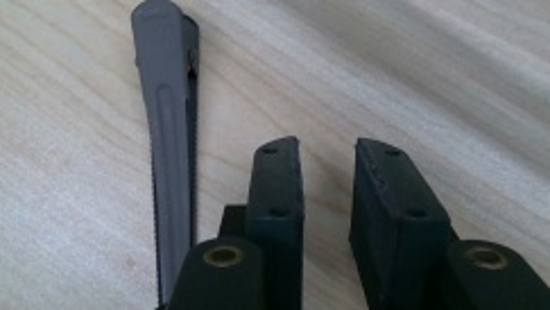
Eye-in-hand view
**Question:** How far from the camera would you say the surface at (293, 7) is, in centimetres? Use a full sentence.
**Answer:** In camera coordinates, the surface at (293, 7) has a depth of 12.4 centimetres.

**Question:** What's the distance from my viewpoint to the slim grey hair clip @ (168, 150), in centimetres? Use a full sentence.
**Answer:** From the lens, the slim grey hair clip @ (168, 150) is about 11.8 centimetres away.

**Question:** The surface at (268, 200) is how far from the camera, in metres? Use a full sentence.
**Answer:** The surface at (268, 200) lies at roughly 0.079 metres from the camera.

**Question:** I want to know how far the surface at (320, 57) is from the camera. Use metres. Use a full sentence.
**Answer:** The surface at (320, 57) lies at roughly 0.121 metres from the camera.

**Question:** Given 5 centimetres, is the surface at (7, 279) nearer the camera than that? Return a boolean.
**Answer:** false

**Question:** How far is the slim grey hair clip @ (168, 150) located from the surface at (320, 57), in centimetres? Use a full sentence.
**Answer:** The vector from the slim grey hair clip @ (168, 150) to the surface at (320, 57) has a length of 4.3 centimetres.

